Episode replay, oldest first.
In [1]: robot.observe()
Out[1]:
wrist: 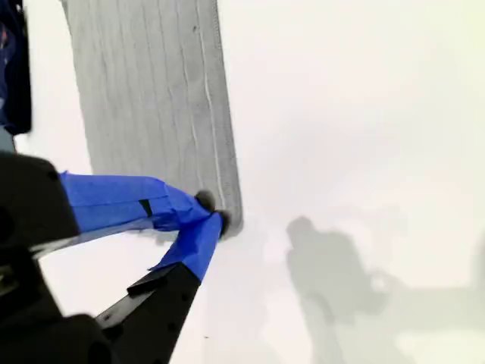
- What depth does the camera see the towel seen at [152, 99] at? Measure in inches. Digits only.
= 10.9
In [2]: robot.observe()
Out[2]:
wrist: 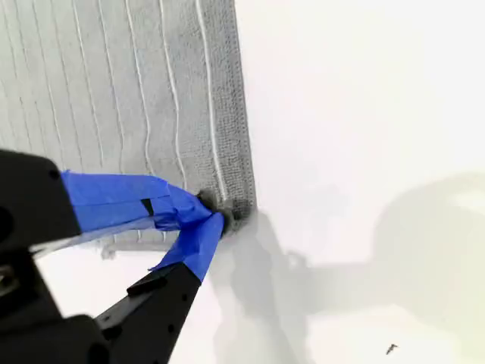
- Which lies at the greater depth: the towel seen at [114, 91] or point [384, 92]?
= towel seen at [114, 91]
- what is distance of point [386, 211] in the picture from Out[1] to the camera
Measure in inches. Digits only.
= 6.0
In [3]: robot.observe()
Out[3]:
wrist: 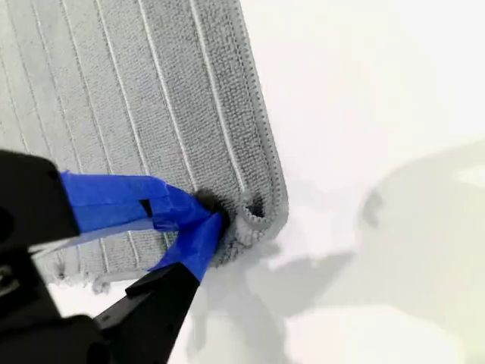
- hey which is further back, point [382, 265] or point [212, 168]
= point [212, 168]
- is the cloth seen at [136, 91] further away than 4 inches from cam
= yep
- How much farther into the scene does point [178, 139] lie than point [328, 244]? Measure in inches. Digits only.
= 1.1
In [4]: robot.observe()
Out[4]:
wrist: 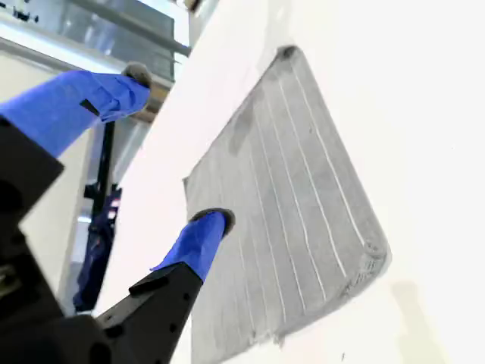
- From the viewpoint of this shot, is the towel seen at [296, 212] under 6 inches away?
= nope
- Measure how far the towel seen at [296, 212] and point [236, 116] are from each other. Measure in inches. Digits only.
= 6.8
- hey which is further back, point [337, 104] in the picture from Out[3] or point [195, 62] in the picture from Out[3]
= point [195, 62] in the picture from Out[3]
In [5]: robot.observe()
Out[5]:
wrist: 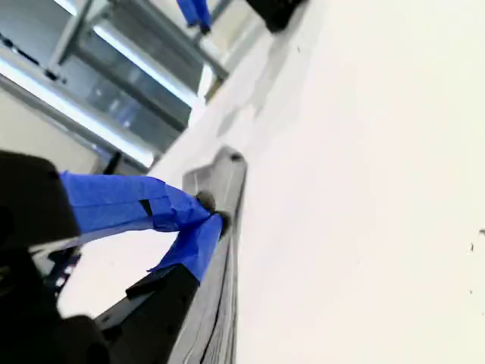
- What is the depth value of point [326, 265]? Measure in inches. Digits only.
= 8.4
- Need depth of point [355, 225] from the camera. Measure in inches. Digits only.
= 8.4
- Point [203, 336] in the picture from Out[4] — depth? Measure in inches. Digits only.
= 14.0
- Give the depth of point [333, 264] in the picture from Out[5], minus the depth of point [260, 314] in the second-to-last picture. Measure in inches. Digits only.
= -3.6
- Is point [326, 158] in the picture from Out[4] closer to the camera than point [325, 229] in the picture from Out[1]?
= nope
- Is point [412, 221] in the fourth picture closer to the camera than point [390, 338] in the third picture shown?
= nope
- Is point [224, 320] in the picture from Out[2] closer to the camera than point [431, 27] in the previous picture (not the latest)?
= yep
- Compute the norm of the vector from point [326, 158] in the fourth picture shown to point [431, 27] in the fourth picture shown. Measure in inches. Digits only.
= 4.6
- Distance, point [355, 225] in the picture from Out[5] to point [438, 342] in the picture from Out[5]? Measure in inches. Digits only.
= 3.2
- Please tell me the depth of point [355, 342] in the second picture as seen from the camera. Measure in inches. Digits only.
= 5.6
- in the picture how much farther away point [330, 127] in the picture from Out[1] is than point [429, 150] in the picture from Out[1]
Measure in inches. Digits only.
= 1.3
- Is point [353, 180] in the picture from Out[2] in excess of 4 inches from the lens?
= yep
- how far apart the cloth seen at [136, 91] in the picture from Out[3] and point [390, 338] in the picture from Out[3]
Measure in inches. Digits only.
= 5.6
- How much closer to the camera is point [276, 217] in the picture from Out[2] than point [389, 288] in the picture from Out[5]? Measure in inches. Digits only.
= 0.9
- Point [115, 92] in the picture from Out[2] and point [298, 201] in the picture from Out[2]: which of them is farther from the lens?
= point [115, 92] in the picture from Out[2]
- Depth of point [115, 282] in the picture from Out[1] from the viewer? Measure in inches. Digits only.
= 13.9
